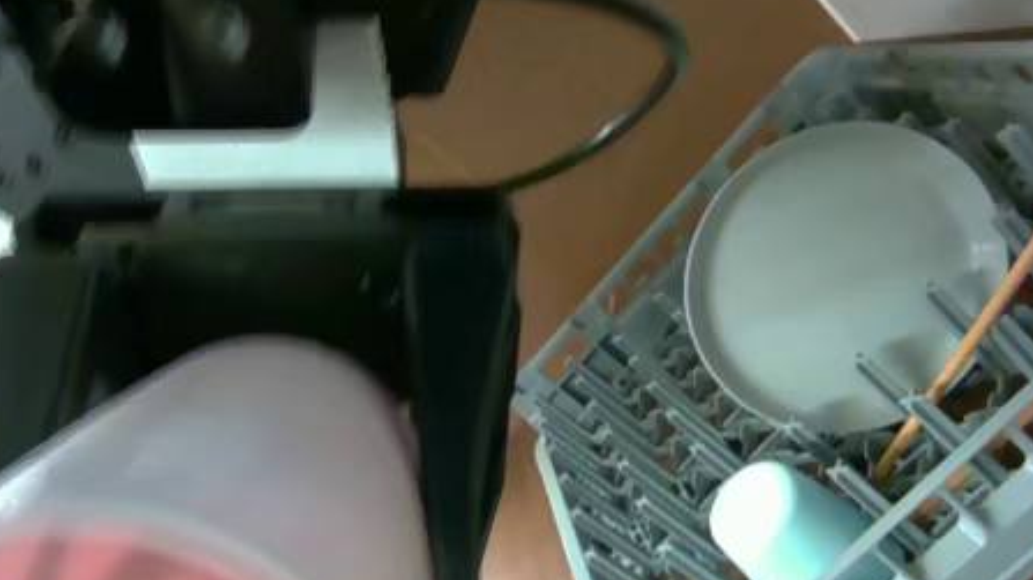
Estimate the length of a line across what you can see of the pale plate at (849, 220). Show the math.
True size ≈ 18.8 cm
Edges: (745, 405), (926, 137)
Size in pixels = sqrt((926 - 745)^2 + (405 - 137)^2) = 323 px
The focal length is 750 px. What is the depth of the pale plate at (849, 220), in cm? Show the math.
Distance from the camera = focal length * true size / size in pixels = 750 * 18.8 / 323 = 43.7 cm
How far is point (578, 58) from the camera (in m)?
0.85
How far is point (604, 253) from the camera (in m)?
0.93
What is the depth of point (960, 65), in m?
0.52
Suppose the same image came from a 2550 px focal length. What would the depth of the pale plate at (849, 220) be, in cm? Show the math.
Distance from the camera = focal length * true size / size in pixels = 2550 * 18.8 / 323 = 148.4 cm
